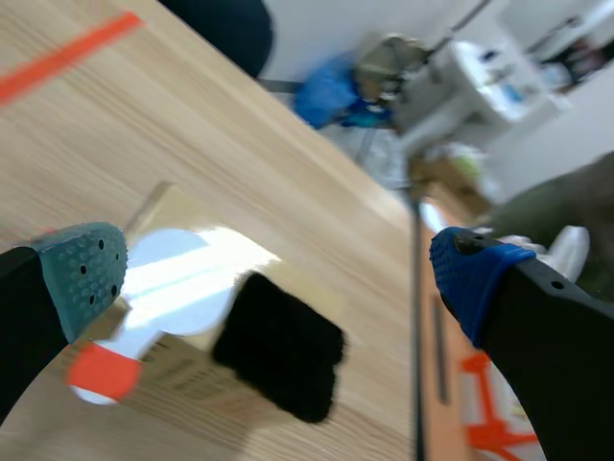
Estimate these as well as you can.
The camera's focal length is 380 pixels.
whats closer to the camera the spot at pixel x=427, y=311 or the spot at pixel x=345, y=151 spot at pixel x=427, y=311
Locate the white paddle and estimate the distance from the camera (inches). x=183, y=275, 9.4 inches
